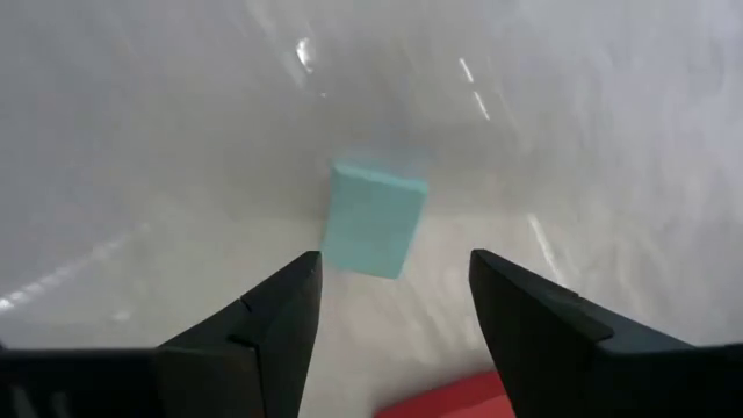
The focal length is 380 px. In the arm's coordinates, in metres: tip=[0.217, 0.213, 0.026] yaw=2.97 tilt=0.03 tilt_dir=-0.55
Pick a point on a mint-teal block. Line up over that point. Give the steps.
Mint-teal block: at (372, 218)
Spot straight below the gripper: (400, 232)
Error right in the picture ≈ -0.010 m
Error up in the picture ≈ 0.005 m
Picture right, in the arm's axes = (cos(yaw), sin(yaw)) = (cos(2.97), sin(2.97)) = (-0.985, 0.171)
Picture up, in the arm's axes = (-sin(yaw), cos(yaw)) = (-0.171, -0.985)
Move = error right × picture right + error up × picture up = -0.010 × (-0.985, 0.171) + 0.005 × (-0.171, -0.985) = (0.009, -0.007) m
Target = tip + move = (0.217, 0.213) + (0.009, -0.007) = (0.226, 0.206) m
Distance to move = √(0.009² + (-0.007)²) = 0.011 m
Lined up already (within 0.02 m)? 0.011 < 0.02, so yes
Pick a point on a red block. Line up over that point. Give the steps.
Red block: at (453, 401)
Spot straight below the gripper: (400, 232)
Error right in the picture ≈ 0.023 m
Error up in the picture ≈ -0.071 m
Picture right, in the arm's axes = (cos(yaw), sin(yaw)) = (cos(2.97), sin(2.97)) = (-0.985, 0.171)
Picture up, in the arm's axes = (-sin(yaw), cos(yaw)) = (-0.171, -0.985)
Move = error right × picture right + error up × picture up = 0.023 × (-0.985, 0.171) + (-0.071) × (-0.171, -0.985) = (-0.011, 0.074) m
Target = tip + move = (0.217, 0.213) + (-0.011, 0.074) = (0.206, 0.287) m
Distance to move = √((-0.011)² + 0.074²) = 0.075 m
Lined up already (within 0.02 m)? 0.075 ≥ 0.02, so no
